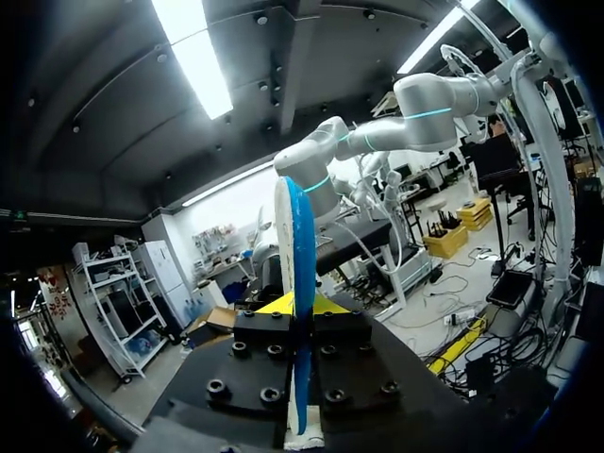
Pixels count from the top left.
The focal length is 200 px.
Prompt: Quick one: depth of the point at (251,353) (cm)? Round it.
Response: Approx. 6 centimeters

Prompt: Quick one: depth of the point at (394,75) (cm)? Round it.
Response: Approx. 333 centimeters

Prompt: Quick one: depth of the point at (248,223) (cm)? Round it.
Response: Approx. 478 centimeters

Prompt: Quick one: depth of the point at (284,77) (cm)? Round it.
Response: Approx. 249 centimeters

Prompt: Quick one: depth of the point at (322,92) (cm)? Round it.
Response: Approx. 379 centimeters

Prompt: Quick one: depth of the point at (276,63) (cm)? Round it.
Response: Approx. 231 centimeters

